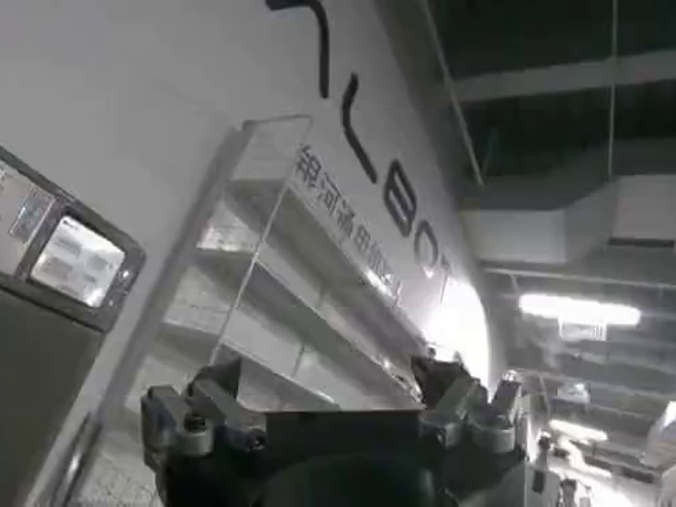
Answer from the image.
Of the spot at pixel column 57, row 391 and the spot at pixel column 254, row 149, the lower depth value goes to the spot at pixel column 57, row 391.
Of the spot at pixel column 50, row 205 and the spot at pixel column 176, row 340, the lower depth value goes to the spot at pixel column 50, row 205.
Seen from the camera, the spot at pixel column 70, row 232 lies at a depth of 23 inches.
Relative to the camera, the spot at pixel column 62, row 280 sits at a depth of 22 inches.
